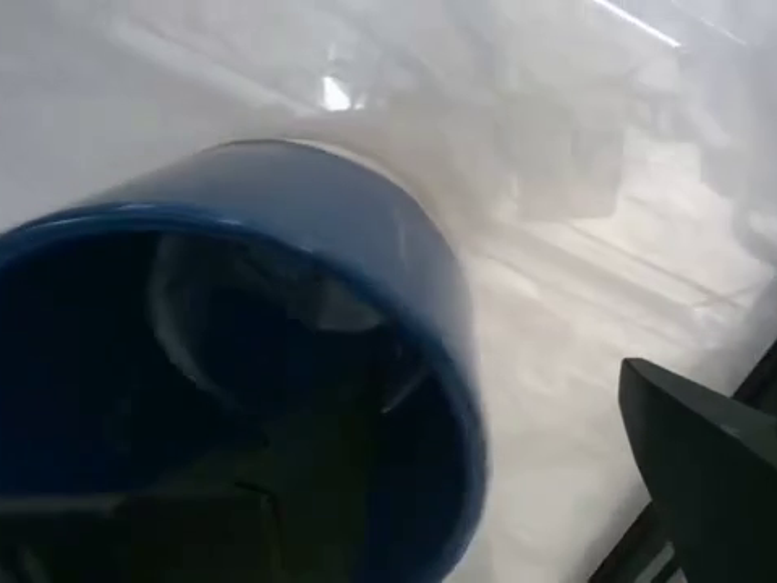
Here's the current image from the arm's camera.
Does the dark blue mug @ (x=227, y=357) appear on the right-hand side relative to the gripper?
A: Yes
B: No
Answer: B
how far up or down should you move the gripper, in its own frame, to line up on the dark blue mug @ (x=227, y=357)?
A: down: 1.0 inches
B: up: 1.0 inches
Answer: A
